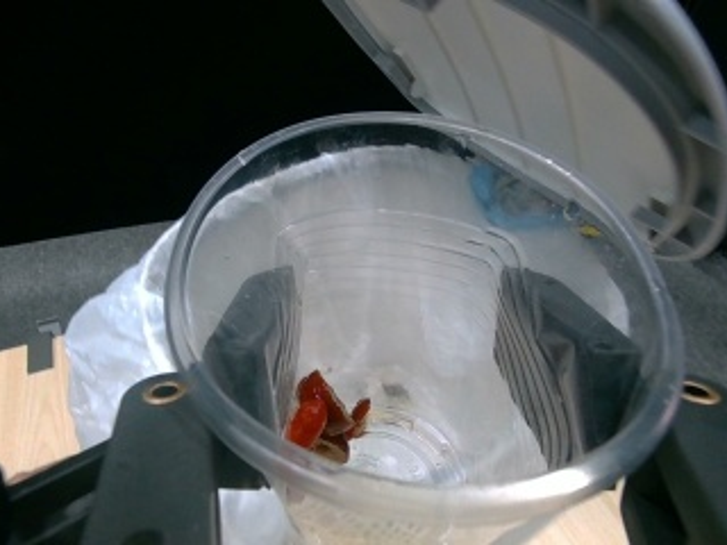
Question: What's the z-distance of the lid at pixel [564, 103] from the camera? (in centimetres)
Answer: about 18.3 centimetres

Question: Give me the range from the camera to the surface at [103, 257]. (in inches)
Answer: about 53.6 inches

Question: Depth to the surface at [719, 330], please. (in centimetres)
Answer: about 135.2 centimetres

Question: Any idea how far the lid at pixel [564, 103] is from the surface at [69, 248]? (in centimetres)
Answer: about 149.7 centimetres

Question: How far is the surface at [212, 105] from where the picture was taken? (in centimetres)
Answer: about 111.0 centimetres

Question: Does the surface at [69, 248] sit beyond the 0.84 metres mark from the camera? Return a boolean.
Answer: true

